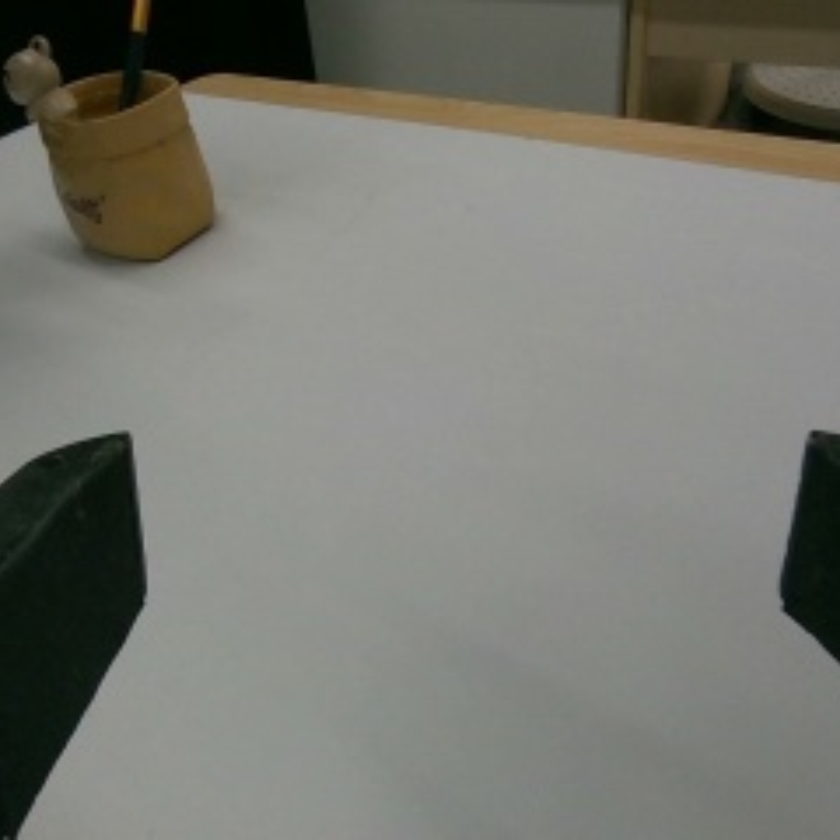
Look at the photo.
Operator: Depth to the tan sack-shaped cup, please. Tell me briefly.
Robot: The estimated depth of the tan sack-shaped cup from the camera is 369 mm.
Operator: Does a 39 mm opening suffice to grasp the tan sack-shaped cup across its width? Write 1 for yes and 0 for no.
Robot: 0
